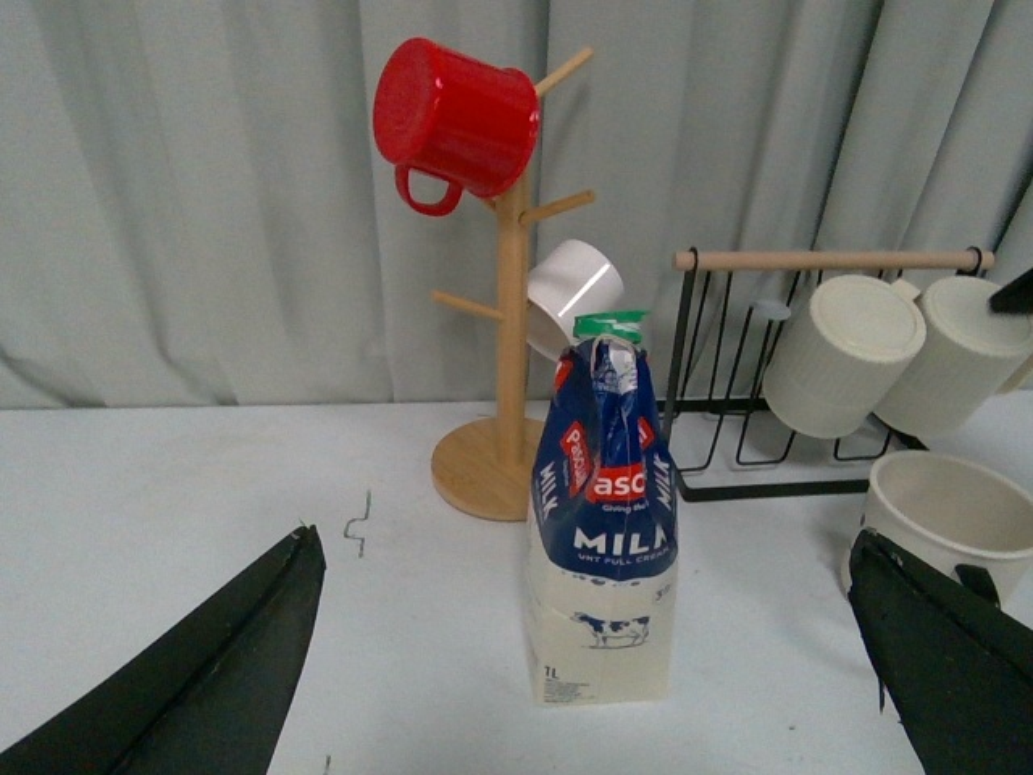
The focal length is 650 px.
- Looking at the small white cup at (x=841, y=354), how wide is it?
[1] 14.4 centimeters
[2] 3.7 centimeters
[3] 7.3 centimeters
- 3
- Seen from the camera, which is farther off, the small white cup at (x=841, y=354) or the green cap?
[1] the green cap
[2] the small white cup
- 2
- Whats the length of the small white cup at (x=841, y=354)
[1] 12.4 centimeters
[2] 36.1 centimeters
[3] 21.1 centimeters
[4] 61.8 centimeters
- 1
